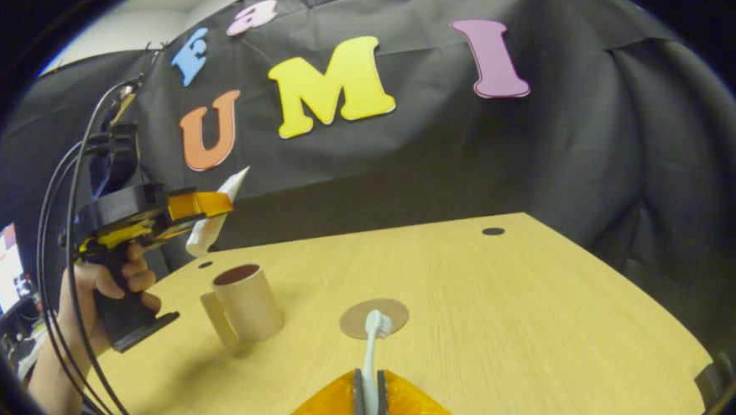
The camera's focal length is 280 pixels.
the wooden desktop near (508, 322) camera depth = 23.6 cm
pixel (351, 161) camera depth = 72.3 cm
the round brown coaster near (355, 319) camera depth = 30.7 cm
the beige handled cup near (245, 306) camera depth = 27.2 cm
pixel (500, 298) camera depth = 28.7 cm
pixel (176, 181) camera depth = 93.5 cm
